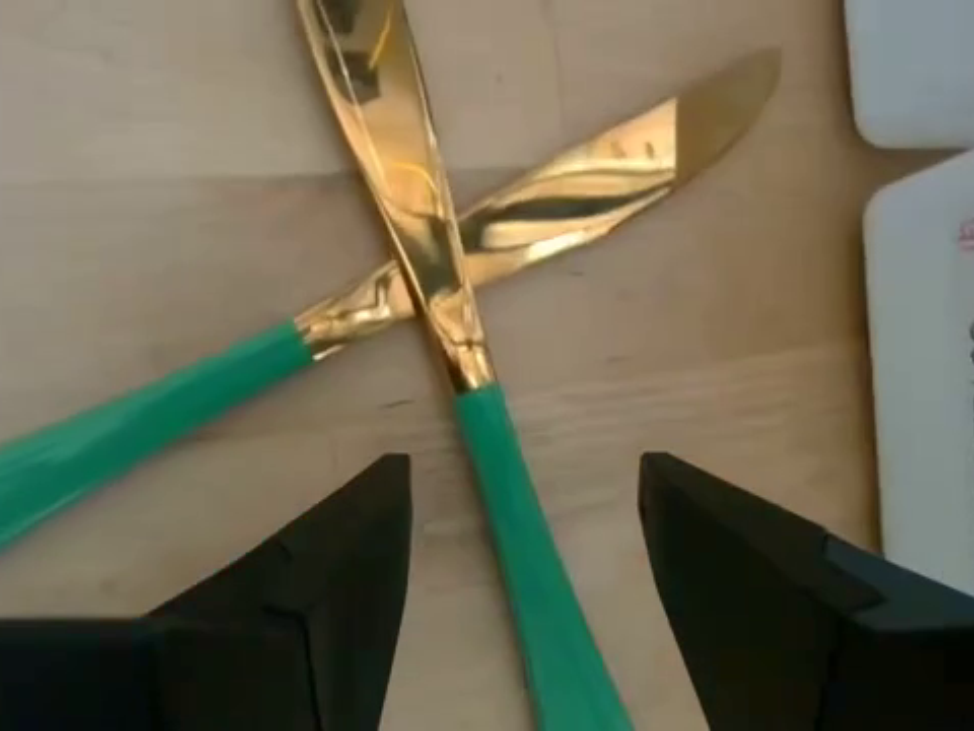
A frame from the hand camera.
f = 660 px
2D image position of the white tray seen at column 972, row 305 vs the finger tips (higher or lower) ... higher
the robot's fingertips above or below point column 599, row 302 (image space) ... below
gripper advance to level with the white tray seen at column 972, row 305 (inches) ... 1.4
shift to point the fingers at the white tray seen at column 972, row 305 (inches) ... 3.8 right, 0.9 up
